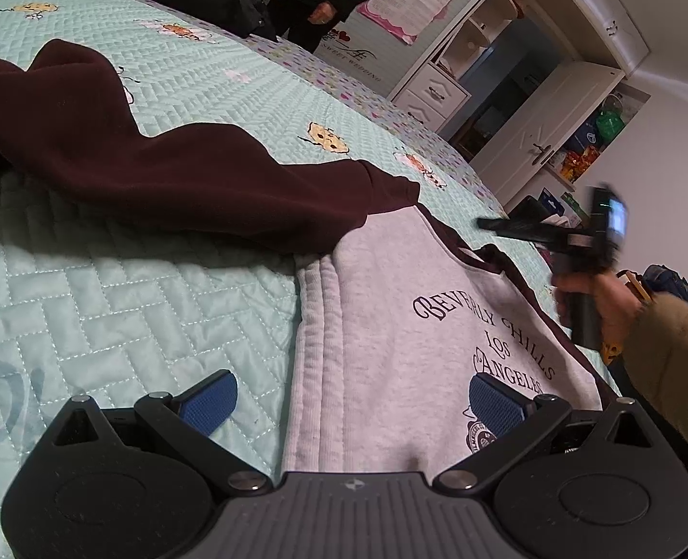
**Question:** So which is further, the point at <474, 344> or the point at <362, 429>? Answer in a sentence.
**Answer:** For the point at <474, 344> versus the point at <362, 429>, the deeper object is the point at <474, 344>.

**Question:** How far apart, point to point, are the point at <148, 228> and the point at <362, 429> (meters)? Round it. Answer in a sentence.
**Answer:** The straight-line distance between the point at <148, 228> and the point at <362, 429> is 0.15 m.

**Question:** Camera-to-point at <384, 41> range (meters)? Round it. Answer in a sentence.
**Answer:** Seen from the camera, the point at <384, 41> lies at a depth of 1.94 m.

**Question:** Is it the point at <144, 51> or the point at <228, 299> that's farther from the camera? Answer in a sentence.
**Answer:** Between the point at <228, 299> and the point at <144, 51>, the one that lies farther from the camera is the point at <144, 51>.

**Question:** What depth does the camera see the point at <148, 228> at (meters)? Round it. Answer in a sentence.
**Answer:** Measured from the camera, the point at <148, 228> is 0.18 m away.

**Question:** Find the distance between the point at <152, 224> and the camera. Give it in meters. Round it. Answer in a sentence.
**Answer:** The camera is separated from the point at <152, 224> by 0.16 m.

